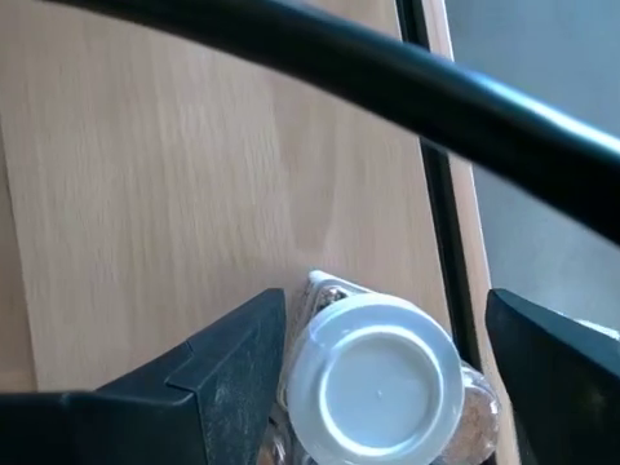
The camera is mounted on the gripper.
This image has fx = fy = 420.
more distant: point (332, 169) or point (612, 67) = Point (612, 67).
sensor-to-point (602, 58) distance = 44 inches.
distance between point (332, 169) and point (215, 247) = 3 inches.
